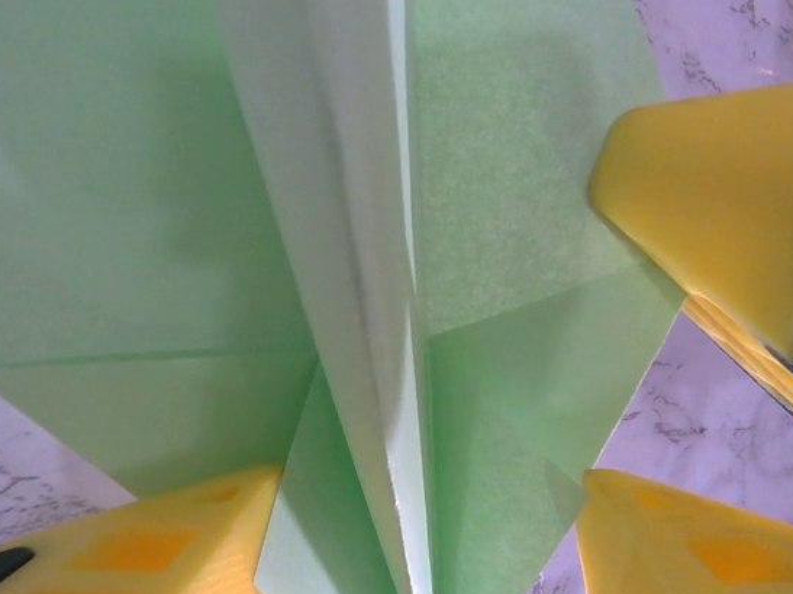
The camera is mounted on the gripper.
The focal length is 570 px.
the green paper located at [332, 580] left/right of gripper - left
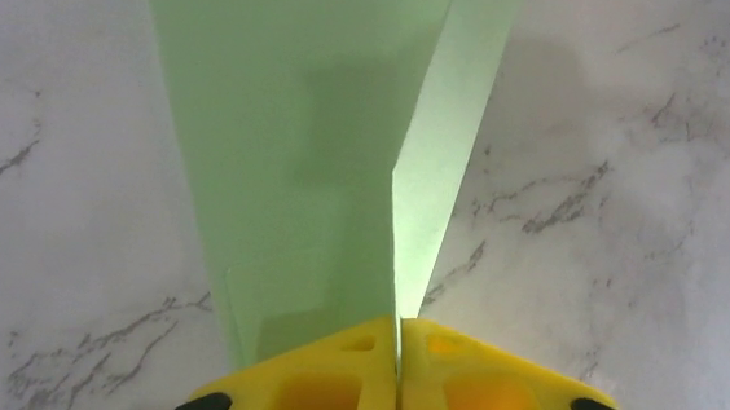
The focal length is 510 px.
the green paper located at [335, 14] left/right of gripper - left
